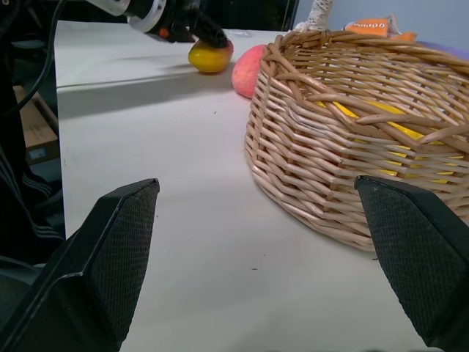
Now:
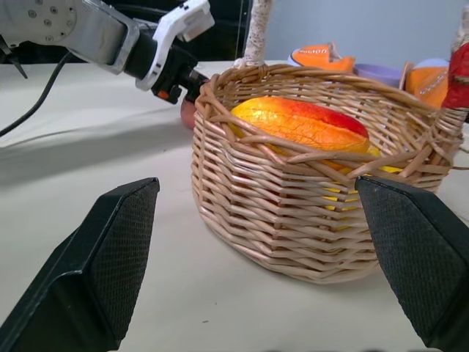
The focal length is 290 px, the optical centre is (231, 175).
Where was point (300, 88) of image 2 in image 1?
[360, 58]
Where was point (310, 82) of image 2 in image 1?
[372, 52]
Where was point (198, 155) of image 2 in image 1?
[256, 115]
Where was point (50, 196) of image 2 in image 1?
[111, 143]
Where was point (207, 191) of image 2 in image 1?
[262, 150]
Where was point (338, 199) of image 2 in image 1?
[403, 164]
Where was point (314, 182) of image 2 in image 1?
[381, 144]
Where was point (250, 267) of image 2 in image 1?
[298, 226]
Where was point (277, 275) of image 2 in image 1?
[324, 237]
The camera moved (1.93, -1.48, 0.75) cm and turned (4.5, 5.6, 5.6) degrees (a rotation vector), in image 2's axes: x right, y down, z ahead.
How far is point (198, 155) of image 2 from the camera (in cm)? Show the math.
Match in image 1: (256, 115)
Lens distortion: small
With the camera's turn undone = (256, 115) rotated by (-4.5, -5.6, -5.6) degrees = (223, 138)
Shift in x = 223 - 198 = 25 px
Pixels from centre = 223 - 231 = -8 px
Depth = (focal length × move right - pixels from centre × move ahead) / shift = (290 × 1.93 - (-8) × 0.75) / 25 = (559.7 - (-6)) / 25 = 565.7 / 25 = 22.6 cm
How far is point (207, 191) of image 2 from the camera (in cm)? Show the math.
Match in image 1: (262, 150)
Lens distortion: small
With the camera's turn undone = (262, 150) rotated by (-4.5, -5.6, -5.6) degrees = (232, 171)
Shift in x = 232 - 207 = 25 px
Pixels from centre = 232 - 231 = 1 px
Depth = (focal length × move right - pixels from centre × move ahead) / shift = (290 × 1.93 - 1 × 0.75) / 25 = (559.7 - 0.75) / 25 = 558.95 / 25 = 22.4 cm
